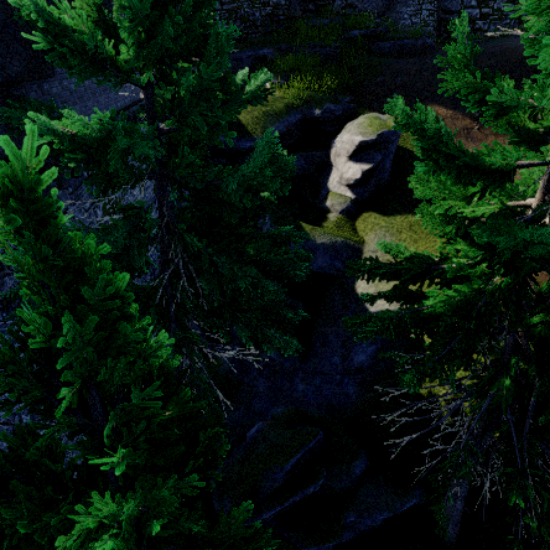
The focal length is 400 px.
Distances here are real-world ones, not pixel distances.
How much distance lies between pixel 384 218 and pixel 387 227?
0.36 metres

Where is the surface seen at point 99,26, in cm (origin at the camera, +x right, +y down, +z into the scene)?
(-296, -419, 620)

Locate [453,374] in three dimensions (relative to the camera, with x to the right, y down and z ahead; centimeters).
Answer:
(226, 126, 543)

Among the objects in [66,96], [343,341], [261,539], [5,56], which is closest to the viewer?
[261,539]

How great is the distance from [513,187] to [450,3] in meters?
25.0

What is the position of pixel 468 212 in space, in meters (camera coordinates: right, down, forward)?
(3.19, -1.07, 6.94)

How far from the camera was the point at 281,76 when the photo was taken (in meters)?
16.4

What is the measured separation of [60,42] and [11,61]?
2.16 metres

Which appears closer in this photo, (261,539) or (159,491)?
(159,491)

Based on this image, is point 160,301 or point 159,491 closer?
point 159,491

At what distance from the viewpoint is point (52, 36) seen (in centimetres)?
502

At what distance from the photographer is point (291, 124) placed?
14.7m

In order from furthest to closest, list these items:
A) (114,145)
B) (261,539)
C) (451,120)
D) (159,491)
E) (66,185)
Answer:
(451,120) → (66,185) → (114,145) → (261,539) → (159,491)

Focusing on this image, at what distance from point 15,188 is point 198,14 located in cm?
378

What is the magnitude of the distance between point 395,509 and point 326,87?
15654 mm

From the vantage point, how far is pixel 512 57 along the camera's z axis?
59.0 ft

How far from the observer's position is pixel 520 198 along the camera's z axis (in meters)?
5.99

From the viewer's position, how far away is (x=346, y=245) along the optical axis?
42.3ft

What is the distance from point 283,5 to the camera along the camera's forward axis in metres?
21.1

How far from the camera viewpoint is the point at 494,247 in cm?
493

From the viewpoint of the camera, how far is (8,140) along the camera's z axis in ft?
8.29

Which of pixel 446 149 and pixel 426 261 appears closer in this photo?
pixel 446 149

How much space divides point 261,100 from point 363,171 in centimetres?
690
